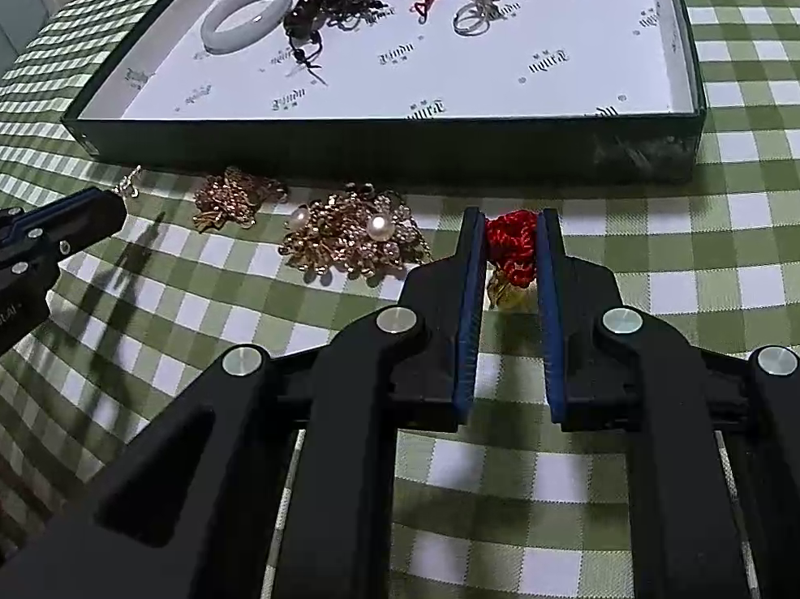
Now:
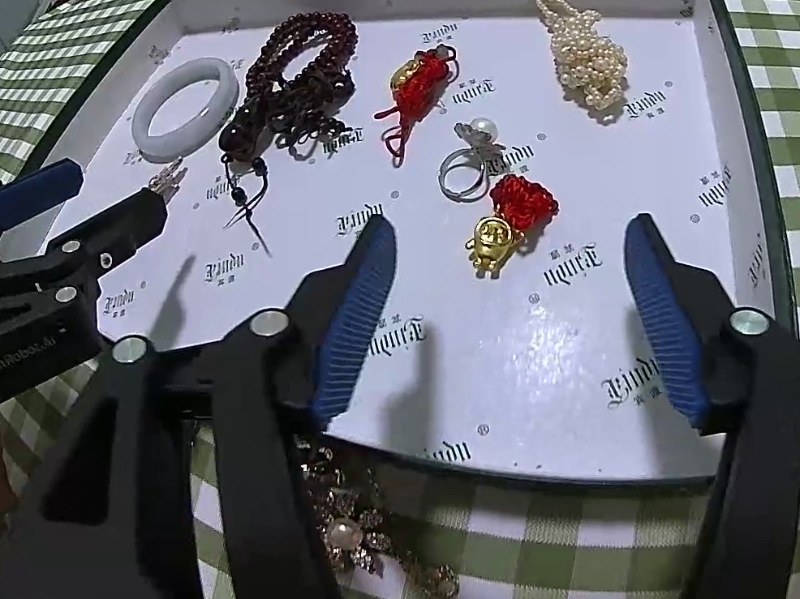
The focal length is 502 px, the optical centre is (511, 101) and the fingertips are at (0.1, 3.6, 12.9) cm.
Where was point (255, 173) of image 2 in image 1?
[312, 42]
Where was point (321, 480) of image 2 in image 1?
[363, 197]
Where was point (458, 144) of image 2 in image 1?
[466, 2]
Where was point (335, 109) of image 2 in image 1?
out of view
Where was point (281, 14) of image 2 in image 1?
out of view
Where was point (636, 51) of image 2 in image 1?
out of view
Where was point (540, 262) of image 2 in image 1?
[526, 60]
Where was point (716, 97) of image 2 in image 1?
out of view
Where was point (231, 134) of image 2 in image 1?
[293, 16]
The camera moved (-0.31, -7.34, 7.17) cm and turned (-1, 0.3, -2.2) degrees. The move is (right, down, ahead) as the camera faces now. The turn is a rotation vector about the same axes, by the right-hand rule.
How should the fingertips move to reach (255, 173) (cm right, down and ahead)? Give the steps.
In image 1: (312, 42)
Lens distortion: too large to triangulate
Depth ≈ 19.3 cm
Right of the camera ≈ -10.9 cm
Down from the camera ≈ 3.1 cm
From the fingertips = (right, down, depth) - fingertips = (-10.9, 3.1, 19.3) - (0.1, 3.6, 12.9) = (-11.0, -0.5, 6.4) cm
Would the fingertips close on that exact spot? no
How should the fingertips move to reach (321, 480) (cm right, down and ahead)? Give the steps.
In image 1: (363, 197)
Lens distortion: too large to triangulate
Depth ≈ 10.0 cm
Right of the camera ≈ -5.2 cm
Down from the camera ≈ 10.4 cm
From the fingertips = (right, down, depth) - fingertips = (-5.2, 10.4, 10.0) - (0.1, 3.6, 12.9) = (-5.3, 6.8, -2.9) cm
Would the fingertips close on that exact spot? no
